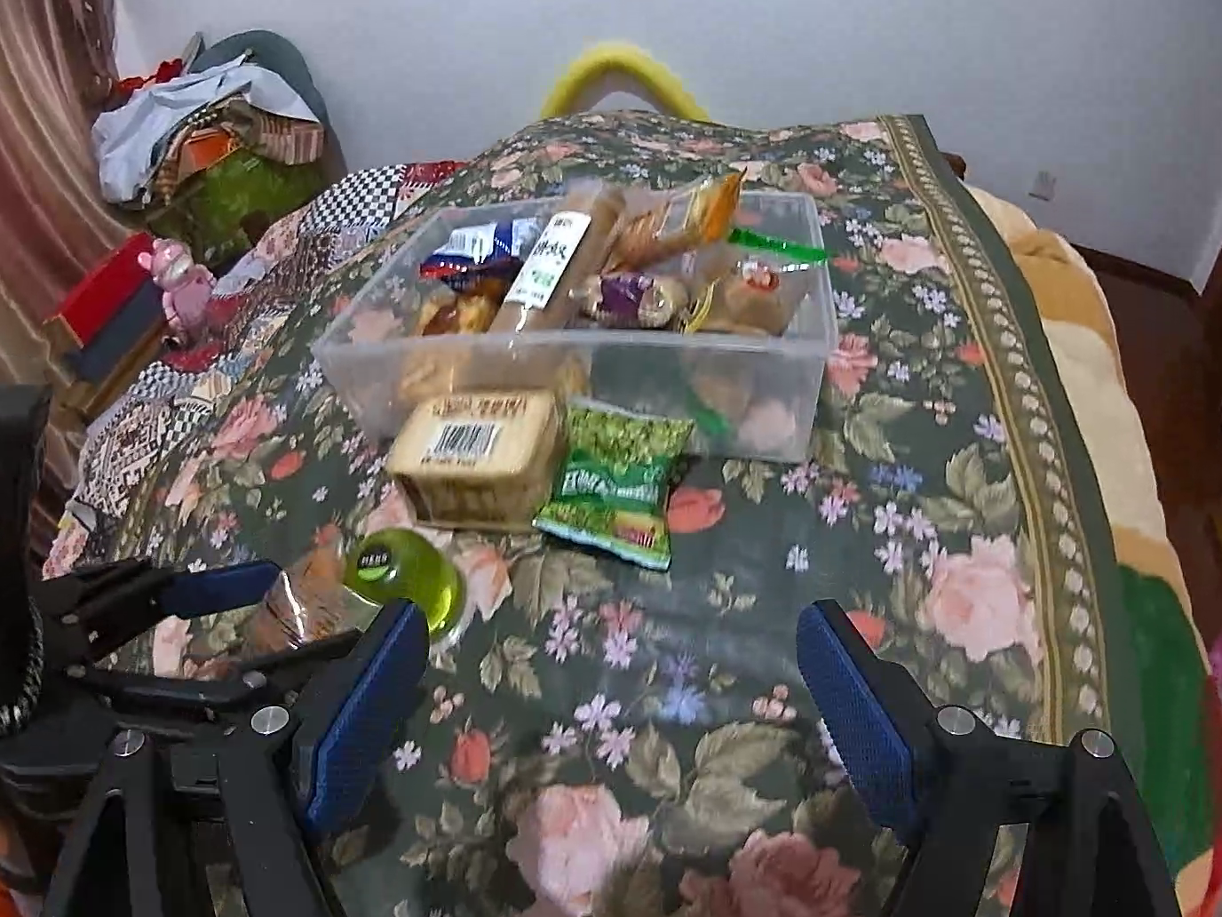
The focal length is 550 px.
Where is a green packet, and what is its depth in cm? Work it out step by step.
Position in the image: (620, 474)
Endpoints: (555, 477), (669, 495)
Span in pixels = sqrt((669 - 555)^2 + (495 - 477)^2) = 115 px
Real span ≈ 4.9 cm
Depth = focal length * real span / span in pixels = 550 * 4.9 / 115 = 23.4 cm
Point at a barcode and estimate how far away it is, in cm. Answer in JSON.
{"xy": [478, 448], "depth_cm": 23.1}
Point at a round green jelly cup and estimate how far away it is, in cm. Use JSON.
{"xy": [403, 573], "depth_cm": 19.7}
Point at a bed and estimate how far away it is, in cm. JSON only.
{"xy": [980, 501], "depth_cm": 20.8}
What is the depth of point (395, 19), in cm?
104.3
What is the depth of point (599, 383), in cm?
23.6
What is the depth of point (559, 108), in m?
1.24
